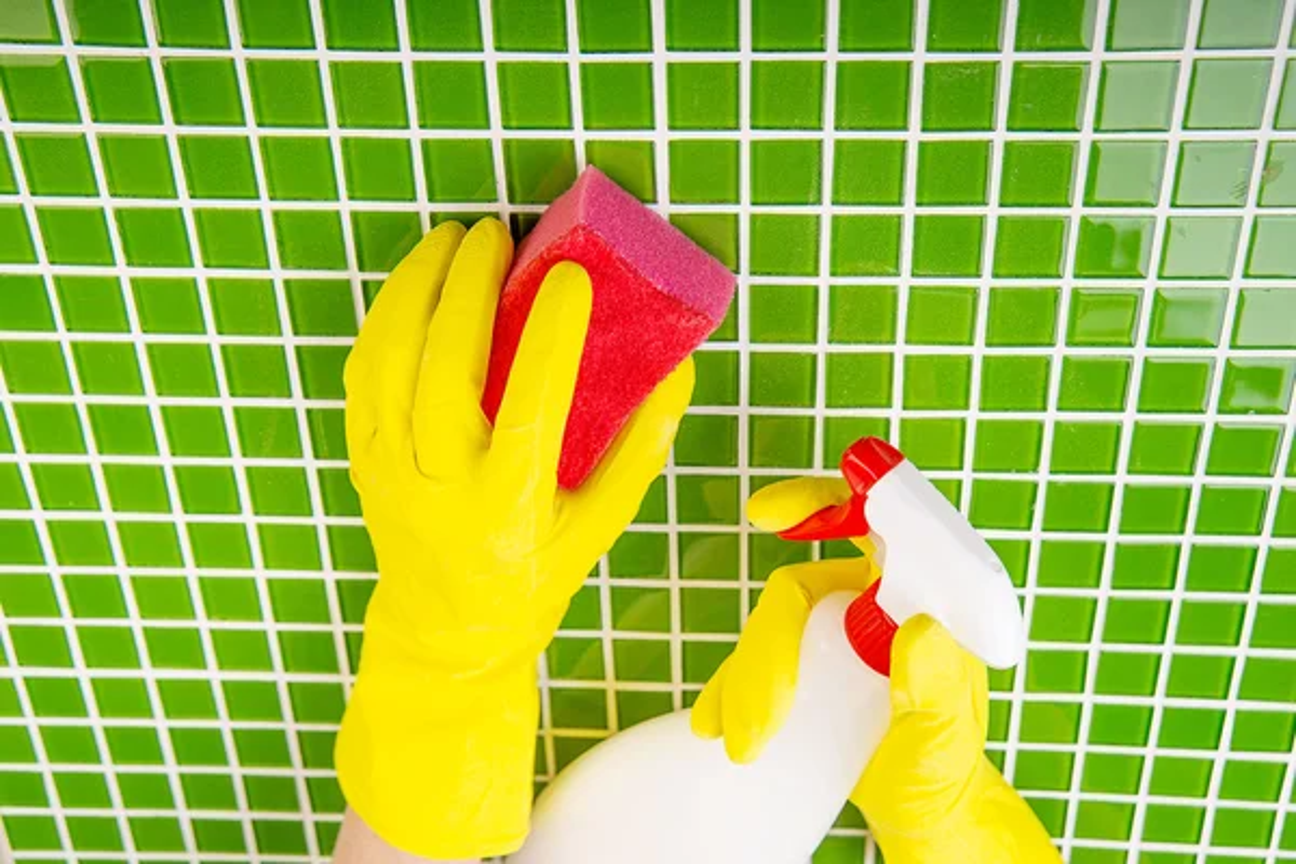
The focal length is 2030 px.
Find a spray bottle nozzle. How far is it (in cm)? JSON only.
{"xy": [919, 560], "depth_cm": 80.4}
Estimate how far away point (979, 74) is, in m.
0.826
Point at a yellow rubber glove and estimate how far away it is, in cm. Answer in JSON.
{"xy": [469, 541], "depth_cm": 81.2}
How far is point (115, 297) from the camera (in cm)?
89.4
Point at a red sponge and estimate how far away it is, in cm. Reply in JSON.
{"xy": [623, 314], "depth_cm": 81.6}
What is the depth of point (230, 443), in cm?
92.5
